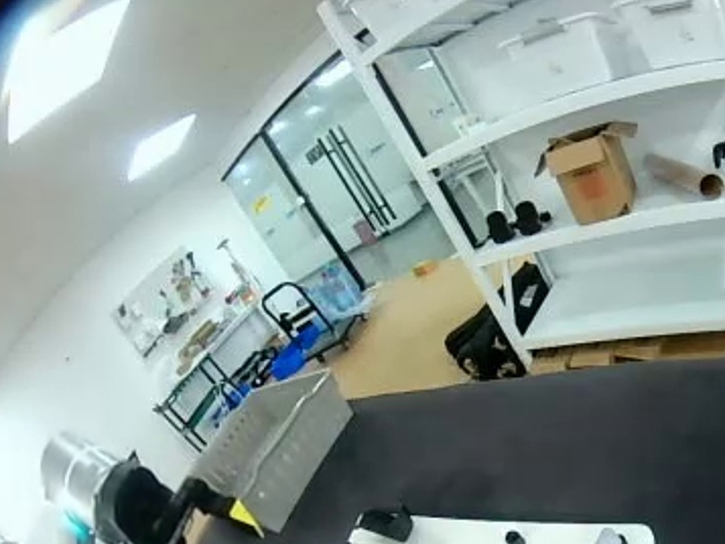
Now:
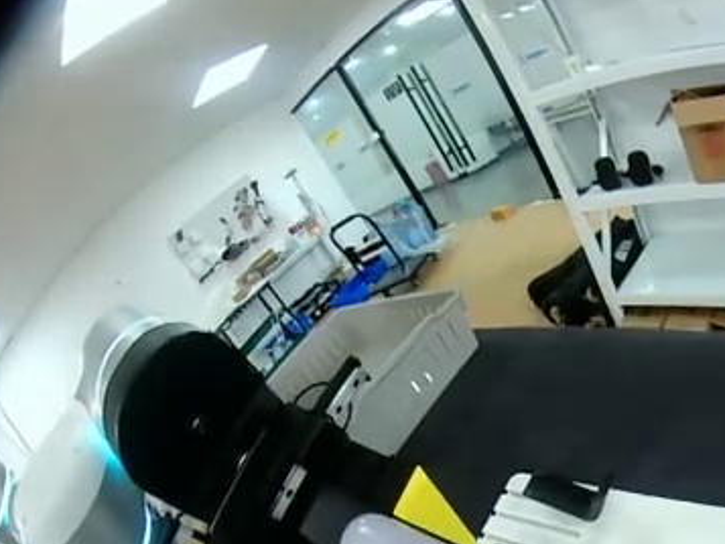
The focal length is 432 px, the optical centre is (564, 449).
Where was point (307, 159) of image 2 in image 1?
[238, 227]
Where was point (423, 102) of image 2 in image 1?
[343, 164]
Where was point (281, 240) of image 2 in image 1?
[218, 310]
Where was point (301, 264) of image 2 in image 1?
[239, 334]
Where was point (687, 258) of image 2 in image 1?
[589, 296]
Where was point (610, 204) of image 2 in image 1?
[505, 255]
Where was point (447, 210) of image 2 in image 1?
[376, 267]
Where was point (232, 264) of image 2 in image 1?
[174, 337]
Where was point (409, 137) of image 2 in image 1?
[332, 199]
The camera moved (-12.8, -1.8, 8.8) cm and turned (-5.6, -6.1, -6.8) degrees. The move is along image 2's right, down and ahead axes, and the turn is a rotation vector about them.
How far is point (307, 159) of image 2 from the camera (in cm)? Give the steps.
Match in image 1: (238, 227)
Lens distortion: too large to triangulate
Estimated depth ≈ 323.0 cm
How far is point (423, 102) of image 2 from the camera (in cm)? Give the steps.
Match in image 1: (343, 164)
Lens distortion: too large to triangulate
Estimated depth ≈ 272.6 cm
